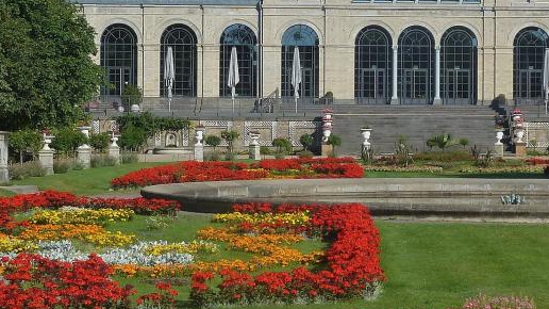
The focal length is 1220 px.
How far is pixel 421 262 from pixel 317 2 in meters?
56.3

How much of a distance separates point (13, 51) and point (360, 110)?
27689 millimetres

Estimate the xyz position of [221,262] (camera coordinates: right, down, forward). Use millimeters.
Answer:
(-761, 1575, 17991)

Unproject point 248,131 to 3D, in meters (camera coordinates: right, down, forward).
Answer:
(-1.35, -1.21, 64.09)

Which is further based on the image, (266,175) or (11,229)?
(266,175)

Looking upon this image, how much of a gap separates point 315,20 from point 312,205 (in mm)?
50667

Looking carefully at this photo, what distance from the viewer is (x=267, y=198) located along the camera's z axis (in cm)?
2689

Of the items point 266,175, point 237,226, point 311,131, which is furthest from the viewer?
point 311,131

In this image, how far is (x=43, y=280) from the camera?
15.7m

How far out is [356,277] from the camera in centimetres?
1545

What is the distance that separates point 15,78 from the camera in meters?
43.5

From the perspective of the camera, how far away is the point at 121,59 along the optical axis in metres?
75.3

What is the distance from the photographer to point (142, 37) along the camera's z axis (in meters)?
74.6

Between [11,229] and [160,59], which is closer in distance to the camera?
[11,229]

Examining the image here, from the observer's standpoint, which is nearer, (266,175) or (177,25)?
(266,175)

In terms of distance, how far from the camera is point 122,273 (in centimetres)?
1756

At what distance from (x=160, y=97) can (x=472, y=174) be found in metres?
35.7

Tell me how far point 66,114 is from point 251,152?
8.19m

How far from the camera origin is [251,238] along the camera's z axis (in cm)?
2064

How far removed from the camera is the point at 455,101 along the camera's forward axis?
239ft

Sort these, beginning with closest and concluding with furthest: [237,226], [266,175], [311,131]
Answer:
1. [237,226]
2. [266,175]
3. [311,131]

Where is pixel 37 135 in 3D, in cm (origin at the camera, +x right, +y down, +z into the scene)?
(-856, -69, 4500)

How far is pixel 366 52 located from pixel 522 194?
45.5 meters
